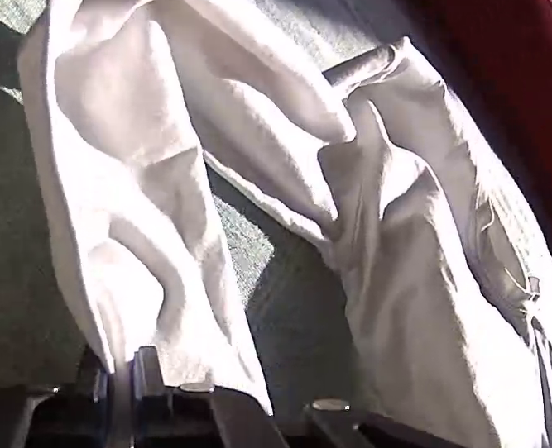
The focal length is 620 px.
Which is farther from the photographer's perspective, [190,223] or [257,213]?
[257,213]

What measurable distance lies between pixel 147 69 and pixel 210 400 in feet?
0.33

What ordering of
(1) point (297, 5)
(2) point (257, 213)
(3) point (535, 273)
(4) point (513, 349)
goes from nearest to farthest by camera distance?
1. (2) point (257, 213)
2. (1) point (297, 5)
3. (4) point (513, 349)
4. (3) point (535, 273)

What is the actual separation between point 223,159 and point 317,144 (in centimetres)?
5.9

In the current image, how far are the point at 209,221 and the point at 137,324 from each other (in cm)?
4.1

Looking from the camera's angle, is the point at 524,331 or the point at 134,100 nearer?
the point at 134,100

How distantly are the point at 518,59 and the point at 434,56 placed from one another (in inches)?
5.91

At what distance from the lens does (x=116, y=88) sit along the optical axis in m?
0.16

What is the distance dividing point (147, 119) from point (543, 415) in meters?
0.45

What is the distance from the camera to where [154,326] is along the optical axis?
16.3 cm

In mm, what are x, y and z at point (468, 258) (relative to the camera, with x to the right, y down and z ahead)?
(142, 25, 435)

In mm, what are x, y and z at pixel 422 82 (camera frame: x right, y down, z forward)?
(89, -82, 352)

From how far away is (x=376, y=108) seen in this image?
1.166 ft

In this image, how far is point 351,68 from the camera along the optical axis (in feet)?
0.99

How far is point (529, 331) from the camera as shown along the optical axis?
0.49 metres

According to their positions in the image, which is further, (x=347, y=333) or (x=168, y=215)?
(x=347, y=333)

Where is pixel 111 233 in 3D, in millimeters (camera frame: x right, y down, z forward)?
(-45, 3, 163)

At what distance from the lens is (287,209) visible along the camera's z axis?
26.2cm

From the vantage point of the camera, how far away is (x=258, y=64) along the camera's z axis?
0.21m

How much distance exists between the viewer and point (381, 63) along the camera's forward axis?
0.31 meters

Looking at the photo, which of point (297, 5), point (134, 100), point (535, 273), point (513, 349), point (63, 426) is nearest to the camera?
point (63, 426)

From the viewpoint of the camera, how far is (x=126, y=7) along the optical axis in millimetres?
154

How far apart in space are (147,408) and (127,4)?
10.6 cm
